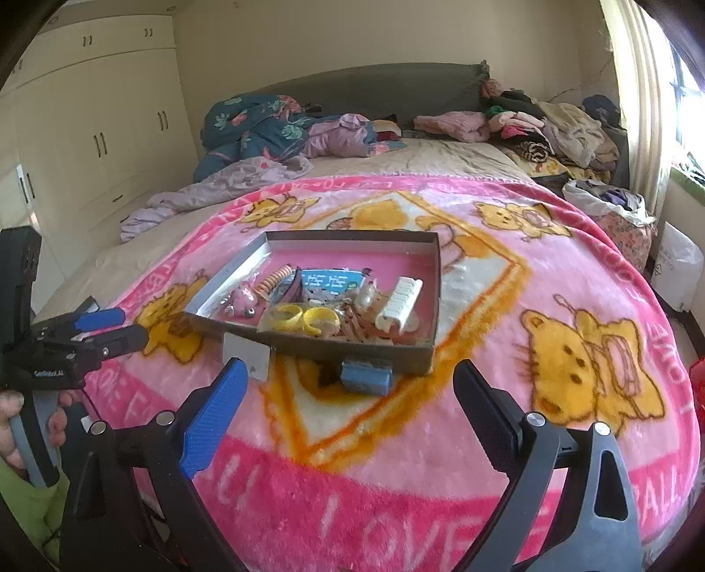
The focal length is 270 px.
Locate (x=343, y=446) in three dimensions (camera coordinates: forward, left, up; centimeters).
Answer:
(20.2, 0.5, -13.4)

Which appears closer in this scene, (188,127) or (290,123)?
(290,123)

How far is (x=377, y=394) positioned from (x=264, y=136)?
54.85 inches

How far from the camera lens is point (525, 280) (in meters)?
0.322

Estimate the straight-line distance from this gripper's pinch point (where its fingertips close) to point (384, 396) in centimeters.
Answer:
12.6

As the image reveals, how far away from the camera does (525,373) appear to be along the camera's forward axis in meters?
0.215

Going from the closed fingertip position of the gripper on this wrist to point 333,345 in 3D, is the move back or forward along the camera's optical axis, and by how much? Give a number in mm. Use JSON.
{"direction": "forward", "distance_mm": 111}

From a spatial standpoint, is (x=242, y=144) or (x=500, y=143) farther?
(x=500, y=143)

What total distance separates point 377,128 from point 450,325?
1.727m

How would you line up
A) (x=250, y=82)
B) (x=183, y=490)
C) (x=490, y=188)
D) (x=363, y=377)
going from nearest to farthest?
(x=183, y=490) < (x=363, y=377) < (x=490, y=188) < (x=250, y=82)

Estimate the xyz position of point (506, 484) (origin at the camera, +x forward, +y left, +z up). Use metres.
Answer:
(0.142, -0.121, -0.152)

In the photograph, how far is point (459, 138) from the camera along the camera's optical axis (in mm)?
1353

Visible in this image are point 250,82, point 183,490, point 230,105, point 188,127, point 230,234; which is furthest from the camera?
point 188,127

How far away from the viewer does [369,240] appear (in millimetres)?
423

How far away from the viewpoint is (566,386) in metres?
0.189

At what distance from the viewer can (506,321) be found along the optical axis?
0.269 m

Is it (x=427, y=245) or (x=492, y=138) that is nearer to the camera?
(x=427, y=245)

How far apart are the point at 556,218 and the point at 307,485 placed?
0.644m

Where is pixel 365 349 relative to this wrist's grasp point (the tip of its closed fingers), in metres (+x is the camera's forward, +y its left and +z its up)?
(0.103, -0.013, -0.016)

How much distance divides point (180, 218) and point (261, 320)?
0.927 meters

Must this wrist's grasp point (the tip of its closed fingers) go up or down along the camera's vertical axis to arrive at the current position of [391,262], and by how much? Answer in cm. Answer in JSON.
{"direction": "up", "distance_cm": 7.7}

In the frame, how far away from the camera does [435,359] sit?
25.3 centimetres

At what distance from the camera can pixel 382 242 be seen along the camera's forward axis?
418mm

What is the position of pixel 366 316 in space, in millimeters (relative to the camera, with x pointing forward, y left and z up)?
(290, -18, -29)

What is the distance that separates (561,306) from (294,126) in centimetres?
142.2

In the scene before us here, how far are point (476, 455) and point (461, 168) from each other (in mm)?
968

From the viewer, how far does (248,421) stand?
0.227 metres
